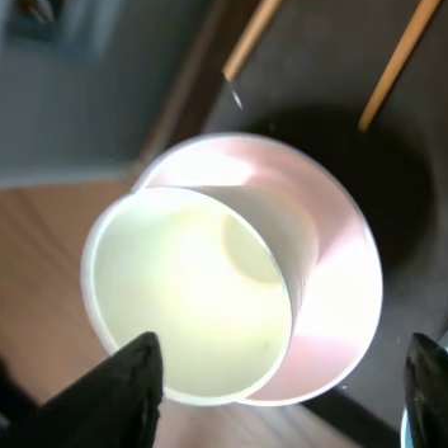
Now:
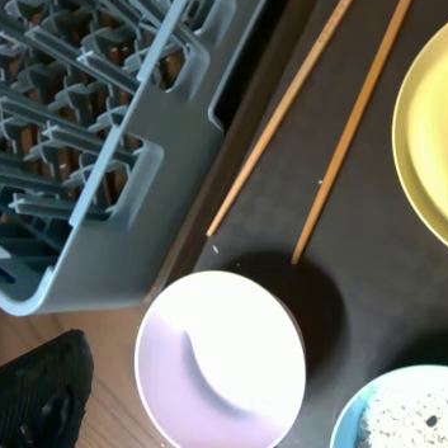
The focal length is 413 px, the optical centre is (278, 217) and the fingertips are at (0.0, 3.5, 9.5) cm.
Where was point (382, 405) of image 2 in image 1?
out of view
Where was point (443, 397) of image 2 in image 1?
out of view
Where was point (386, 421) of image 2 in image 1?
out of view
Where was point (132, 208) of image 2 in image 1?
[98, 12]
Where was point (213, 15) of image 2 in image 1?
out of view
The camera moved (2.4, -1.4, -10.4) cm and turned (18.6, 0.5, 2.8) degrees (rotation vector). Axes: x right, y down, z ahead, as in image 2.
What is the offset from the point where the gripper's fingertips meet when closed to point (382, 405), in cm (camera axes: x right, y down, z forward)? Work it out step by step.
Match in image 1: out of view, so can't triangulate
Depth ≈ 26.0 cm
Right of the camera = (x − centre x) × depth / focal length = (382 − 278) × 26.0 / 413 = 6.5 cm
Down from the camera = (y − centre y) × depth / focal length = (405 − 217) × 26.0 / 413 = 11.8 cm
From the fingertips = (right, down, depth) − fingertips = (6.5, 11.8, 26.0) − (0.0, 3.5, 9.5) = (6.5, 8.3, 16.5) cm
Would the fingertips close on that exact spot? no
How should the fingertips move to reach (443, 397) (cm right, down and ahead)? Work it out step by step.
Match in image 1: out of view, so can't triangulate
Depth ≈ 25.4 cm
Right of the camera ≈ 10.3 cm
Down from the camera ≈ 11.2 cm
From the fingertips = (right, down, depth) − fingertips = (10.3, 11.2, 25.4) − (0.0, 3.5, 9.5) = (10.3, 7.7, 15.9) cm
Would the fingertips close on that exact spot? no
